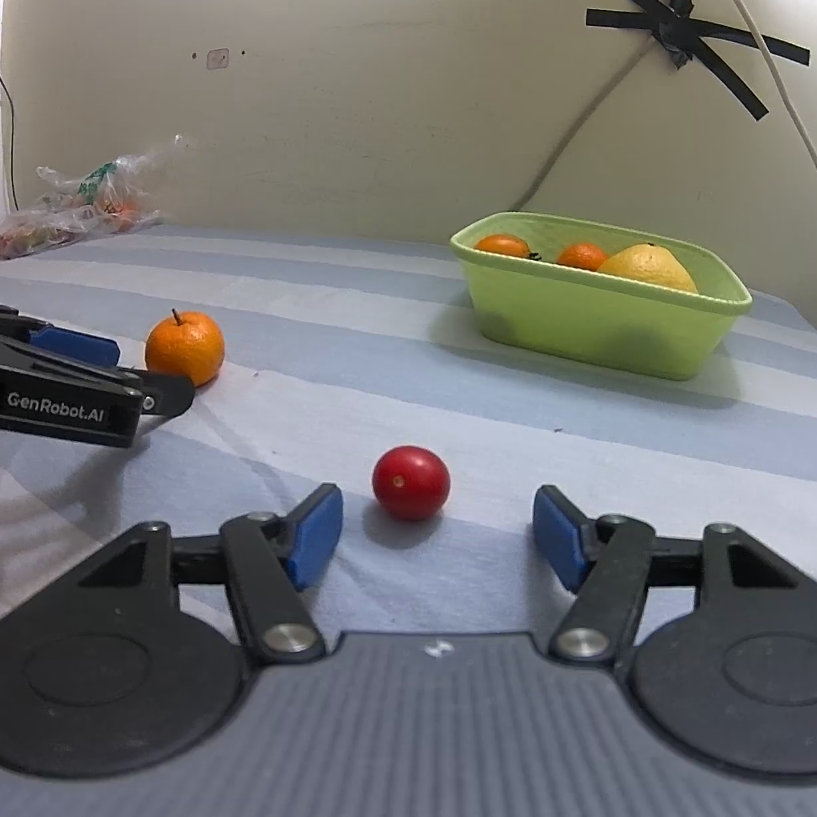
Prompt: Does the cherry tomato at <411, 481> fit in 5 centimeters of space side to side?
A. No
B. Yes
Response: B.

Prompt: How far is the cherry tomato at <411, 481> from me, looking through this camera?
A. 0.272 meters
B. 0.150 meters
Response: B.

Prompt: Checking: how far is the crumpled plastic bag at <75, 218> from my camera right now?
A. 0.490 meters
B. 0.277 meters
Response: A.

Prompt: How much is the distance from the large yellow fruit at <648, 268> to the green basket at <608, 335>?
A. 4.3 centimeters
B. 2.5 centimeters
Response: A.

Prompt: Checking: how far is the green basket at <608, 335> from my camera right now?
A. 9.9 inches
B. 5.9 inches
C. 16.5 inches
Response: A.

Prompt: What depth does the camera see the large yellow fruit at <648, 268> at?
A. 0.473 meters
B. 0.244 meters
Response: B.

